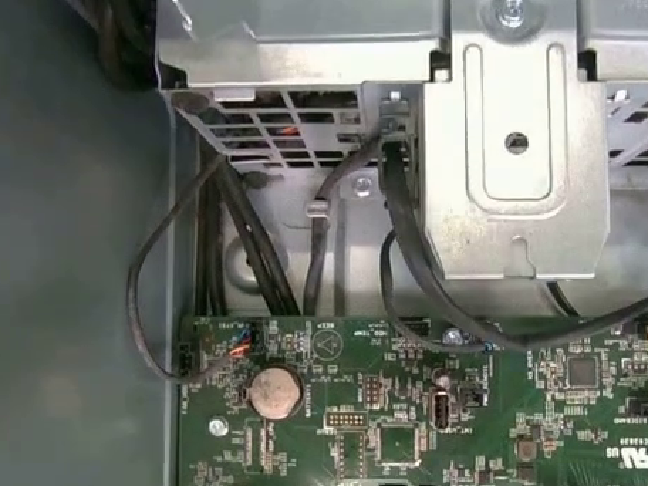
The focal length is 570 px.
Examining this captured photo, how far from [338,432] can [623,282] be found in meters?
0.135

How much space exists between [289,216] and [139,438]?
0.109 m

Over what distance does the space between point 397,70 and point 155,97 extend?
0.350 feet

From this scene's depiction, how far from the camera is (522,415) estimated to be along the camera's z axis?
21.3cm

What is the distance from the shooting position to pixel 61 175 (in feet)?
0.508

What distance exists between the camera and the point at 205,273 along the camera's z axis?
24.8 cm

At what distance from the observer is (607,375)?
212 mm

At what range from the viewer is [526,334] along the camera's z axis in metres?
0.207

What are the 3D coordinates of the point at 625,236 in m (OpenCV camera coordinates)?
(0.129, -0.003, 0.232)

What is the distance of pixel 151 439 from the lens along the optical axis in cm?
20.8

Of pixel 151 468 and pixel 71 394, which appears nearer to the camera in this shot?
pixel 71 394

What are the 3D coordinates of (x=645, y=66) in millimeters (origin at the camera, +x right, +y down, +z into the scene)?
(87, -48, 149)

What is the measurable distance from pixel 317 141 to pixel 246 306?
8.2cm

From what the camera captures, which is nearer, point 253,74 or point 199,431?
point 253,74

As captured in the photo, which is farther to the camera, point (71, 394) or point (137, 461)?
point (137, 461)

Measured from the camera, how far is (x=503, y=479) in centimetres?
21.1

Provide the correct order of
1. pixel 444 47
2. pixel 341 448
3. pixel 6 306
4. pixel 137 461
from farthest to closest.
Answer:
pixel 341 448 > pixel 137 461 > pixel 444 47 > pixel 6 306

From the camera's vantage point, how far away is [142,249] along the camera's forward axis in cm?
20.1

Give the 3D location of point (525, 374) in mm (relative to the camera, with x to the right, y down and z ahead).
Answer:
(80, 52, 215)

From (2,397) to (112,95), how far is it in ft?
0.336

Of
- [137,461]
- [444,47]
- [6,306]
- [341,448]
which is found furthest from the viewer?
[341,448]

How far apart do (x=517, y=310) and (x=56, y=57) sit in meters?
0.186

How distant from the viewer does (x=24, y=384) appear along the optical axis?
133 millimetres
